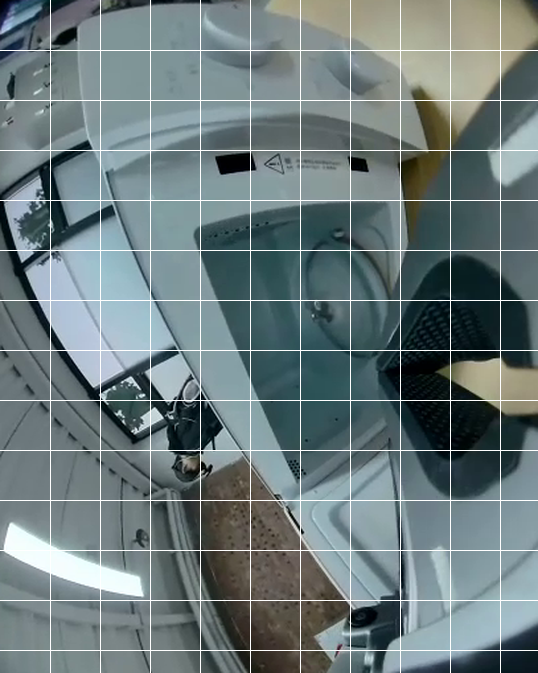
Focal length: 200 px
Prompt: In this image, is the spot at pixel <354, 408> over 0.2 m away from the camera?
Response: Yes.

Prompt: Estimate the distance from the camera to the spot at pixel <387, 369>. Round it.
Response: About 0.09 m.

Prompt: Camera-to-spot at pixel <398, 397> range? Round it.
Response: About 0.08 m.

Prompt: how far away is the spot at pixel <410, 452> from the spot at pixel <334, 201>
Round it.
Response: About 0.16 m.

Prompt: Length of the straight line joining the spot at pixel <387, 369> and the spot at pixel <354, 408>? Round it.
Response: About 0.25 m.

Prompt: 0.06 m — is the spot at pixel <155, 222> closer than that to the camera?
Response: No.

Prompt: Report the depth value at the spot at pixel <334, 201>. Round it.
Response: About 0.13 m.

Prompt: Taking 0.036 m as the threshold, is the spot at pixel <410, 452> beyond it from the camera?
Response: Yes.

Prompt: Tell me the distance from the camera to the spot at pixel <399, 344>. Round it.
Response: About 0.08 m.

